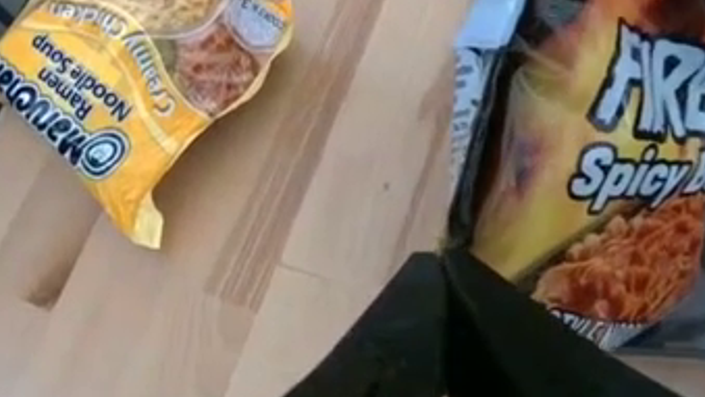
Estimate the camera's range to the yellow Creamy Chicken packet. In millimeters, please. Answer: 288 mm
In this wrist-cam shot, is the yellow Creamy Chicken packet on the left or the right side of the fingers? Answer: left
